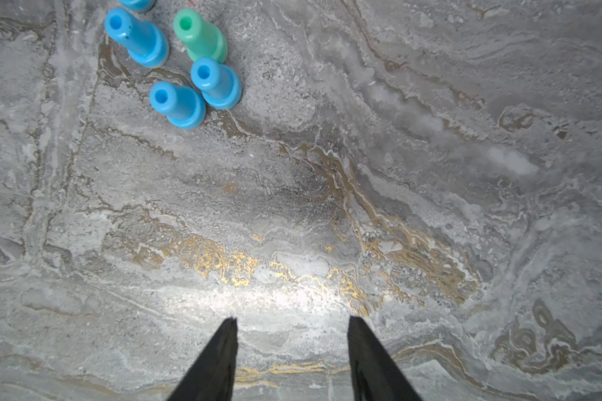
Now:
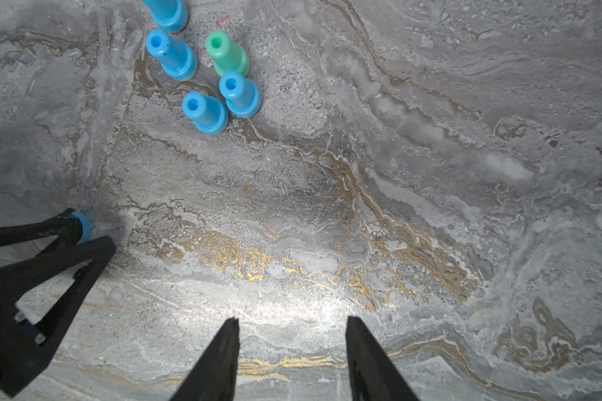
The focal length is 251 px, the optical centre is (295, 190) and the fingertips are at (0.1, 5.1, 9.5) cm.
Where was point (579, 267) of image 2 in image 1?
[582, 267]
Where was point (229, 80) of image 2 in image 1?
[202, 67]
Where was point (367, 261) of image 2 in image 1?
[360, 263]
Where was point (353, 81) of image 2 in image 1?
[344, 67]
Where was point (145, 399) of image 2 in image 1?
out of view
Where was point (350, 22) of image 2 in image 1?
out of view
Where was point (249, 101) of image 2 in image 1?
[228, 90]
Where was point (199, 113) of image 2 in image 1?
[170, 106]
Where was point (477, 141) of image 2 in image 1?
[480, 133]
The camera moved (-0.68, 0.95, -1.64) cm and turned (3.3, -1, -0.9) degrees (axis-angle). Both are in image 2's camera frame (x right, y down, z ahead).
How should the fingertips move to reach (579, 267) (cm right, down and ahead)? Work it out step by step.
In image 1: (582, 267)
Lens distortion: small
Corrected for the turn = (582, 267) rotated by (-3.3, 1, 0.9) degrees = (597, 290)
Parallax in y = 290 - 267 = 23 px
Pixels from centre = 290 - 190 = 100 px
Depth = (focal length * move down - pixels from centre * move ahead) / parallax = (251 * 0.95 - 100 * (-1.64)) / 23 = (238.45 - (-164)) / 23 = 402.45 / 23 = 17.5 cm
Right of the camera ~ 19.9 cm
Down from the camera ~ 5.0 cm
Offset = (right, down, depth) - fingertips = (19.9, 5.0, 17.5) - (0.1, 5.1, 9.5) = (19.8, -0.1, 8.0) cm
Between the fingers? no
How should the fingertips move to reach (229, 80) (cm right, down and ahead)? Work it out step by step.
In image 1: (202, 67)
Lens distortion: small
Corrected for the turn = (202, 67) rotated by (-3.3, 1, 0.9) degrees = (211, 84)
Parallax in x = 211 - 229 = -18 px
Pixels from centre = 211 - 295 = -84 px
Depth = (focal length * move right - pixels from centre * move ahead) / parallax = (251 * (-0.68) - (-84) * (-1.64)) / (-18) = (-170.68 - 137.76) / (-18) = -308.44 / (-18) = 17.1 cm
Right of the camera ~ -4.5 cm
Down from the camera ~ -7.0 cm
Offset = (right, down, depth) - fingertips = (-4.5, -7.0, 17.1) - (0.1, 5.1, 9.5) = (-4.6, -12.1, 7.6) cm
Between the fingers? no
